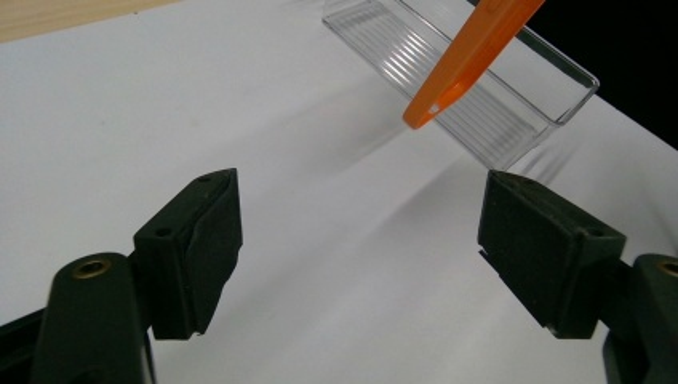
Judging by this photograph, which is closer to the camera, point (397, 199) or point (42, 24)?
point (397, 199)

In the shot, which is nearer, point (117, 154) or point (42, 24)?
point (117, 154)

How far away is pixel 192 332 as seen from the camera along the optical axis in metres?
0.075

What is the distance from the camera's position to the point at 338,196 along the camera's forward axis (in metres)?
0.272

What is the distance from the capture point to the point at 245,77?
1.028ft

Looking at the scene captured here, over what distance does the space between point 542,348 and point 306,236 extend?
187 millimetres

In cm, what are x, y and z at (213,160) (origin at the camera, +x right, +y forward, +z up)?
(-9.5, 26.3, 2.4)

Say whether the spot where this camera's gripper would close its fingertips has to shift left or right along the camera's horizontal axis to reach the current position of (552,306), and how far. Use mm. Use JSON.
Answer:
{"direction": "right", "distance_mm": 37}

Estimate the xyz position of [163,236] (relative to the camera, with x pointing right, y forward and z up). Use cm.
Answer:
(-3.5, 7.0, -0.9)

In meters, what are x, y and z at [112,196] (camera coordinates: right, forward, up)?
(-0.152, 0.231, -0.002)

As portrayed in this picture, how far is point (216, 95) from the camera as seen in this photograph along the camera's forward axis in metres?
0.296

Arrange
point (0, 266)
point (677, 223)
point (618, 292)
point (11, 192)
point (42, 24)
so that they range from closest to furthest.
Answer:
point (618, 292)
point (0, 266)
point (11, 192)
point (42, 24)
point (677, 223)

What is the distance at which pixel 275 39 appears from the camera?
350 mm

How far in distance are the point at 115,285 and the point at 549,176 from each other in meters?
0.371

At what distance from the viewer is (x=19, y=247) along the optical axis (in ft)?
0.666

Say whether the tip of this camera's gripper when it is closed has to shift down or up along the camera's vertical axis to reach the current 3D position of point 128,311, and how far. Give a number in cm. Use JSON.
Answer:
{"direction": "down", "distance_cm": 1.8}

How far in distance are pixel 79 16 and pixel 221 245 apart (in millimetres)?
374

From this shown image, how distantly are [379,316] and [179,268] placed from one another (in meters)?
0.185

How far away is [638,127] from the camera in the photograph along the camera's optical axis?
1.379 ft

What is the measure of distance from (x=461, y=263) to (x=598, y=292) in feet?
0.660

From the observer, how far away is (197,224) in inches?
2.95

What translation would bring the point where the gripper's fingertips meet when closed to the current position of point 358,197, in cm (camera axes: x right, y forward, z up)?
(0.6, 16.4, -0.2)

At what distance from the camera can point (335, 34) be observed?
1.234 feet

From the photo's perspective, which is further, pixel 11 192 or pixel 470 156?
pixel 470 156

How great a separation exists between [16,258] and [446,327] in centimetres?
26.9

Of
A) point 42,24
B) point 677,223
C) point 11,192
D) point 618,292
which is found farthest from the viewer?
point 677,223

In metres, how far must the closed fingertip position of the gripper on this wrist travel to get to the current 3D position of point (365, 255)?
0.147
